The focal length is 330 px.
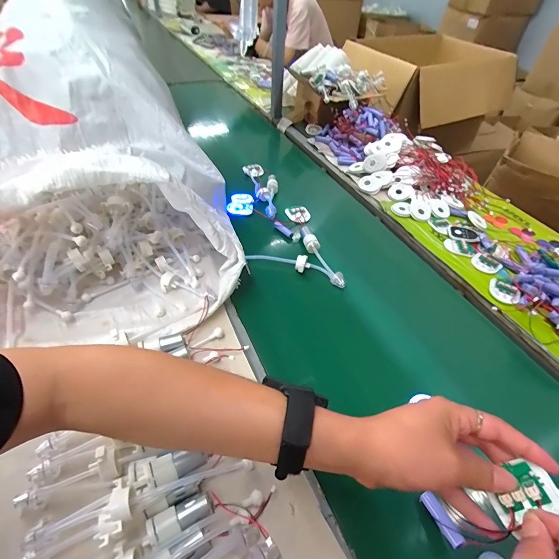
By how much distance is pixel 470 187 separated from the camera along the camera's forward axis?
2.803 feet

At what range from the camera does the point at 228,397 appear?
0.871 ft

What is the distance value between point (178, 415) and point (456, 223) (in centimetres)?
71.4

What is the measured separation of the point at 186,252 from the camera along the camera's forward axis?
1.935ft

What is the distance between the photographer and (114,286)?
21.81 inches

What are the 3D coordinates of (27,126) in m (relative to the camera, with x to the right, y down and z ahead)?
(-0.452, -0.274, 0.587)

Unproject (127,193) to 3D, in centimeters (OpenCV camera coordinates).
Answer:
(-25.8, -14.6, 55.6)

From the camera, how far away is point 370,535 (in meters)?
0.34

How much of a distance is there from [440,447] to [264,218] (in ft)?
1.85

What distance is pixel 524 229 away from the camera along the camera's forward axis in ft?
2.52

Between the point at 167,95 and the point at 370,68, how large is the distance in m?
1.05

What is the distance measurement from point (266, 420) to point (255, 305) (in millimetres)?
333

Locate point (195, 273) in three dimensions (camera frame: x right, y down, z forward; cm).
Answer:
(-14.4, -1.1, 56.3)

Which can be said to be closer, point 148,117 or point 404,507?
point 404,507

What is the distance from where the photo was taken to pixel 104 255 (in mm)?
522

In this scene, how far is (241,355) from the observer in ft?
1.51

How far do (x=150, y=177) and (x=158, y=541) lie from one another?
1.251 feet

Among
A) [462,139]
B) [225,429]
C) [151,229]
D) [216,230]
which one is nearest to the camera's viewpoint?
[225,429]

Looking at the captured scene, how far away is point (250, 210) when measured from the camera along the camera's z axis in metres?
0.76

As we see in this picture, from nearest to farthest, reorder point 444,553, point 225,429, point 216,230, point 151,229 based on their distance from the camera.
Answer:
point 225,429 → point 444,553 → point 216,230 → point 151,229

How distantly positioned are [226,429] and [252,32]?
0.28m

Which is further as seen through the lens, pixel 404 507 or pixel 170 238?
pixel 170 238

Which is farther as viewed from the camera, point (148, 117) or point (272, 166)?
point (272, 166)
